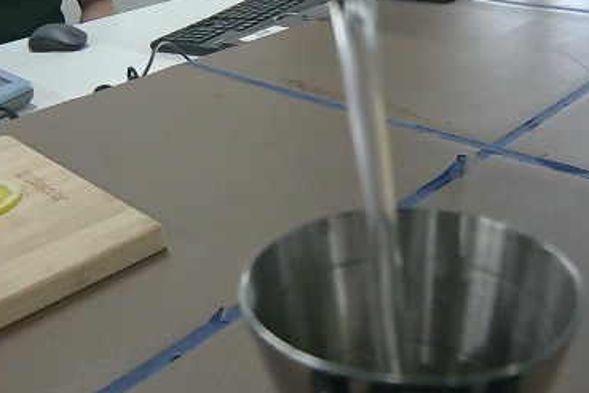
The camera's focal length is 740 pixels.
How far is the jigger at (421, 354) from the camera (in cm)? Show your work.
True size ≈ 5.1 cm
Endpoints: (264, 354), (562, 354)
Size in pixels = 562 - 264 = 298 px
Distance from the camera = focal length × true size / size in pixels = 740 × 5.1 / 298 = 12.7 cm
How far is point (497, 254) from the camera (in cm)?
15.3
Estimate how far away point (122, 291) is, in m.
0.426
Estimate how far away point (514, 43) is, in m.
0.814
